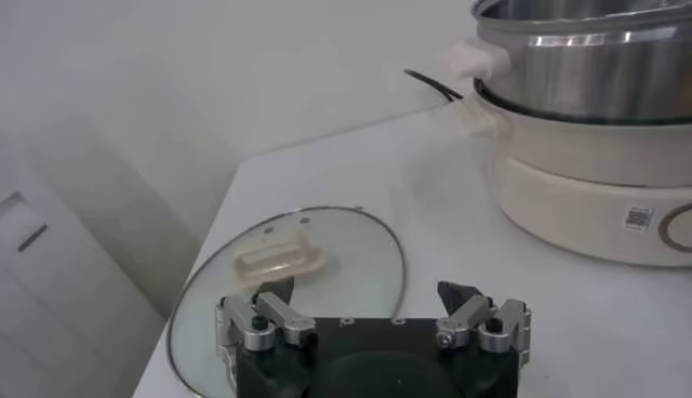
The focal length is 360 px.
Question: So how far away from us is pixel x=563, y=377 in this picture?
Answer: 27.0 centimeters

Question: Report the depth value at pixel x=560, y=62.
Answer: 25.7 centimeters

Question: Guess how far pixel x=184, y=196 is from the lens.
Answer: 82.9 centimeters

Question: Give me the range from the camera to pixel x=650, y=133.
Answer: 24.3 centimeters

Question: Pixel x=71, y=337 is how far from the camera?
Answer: 64.6 centimeters

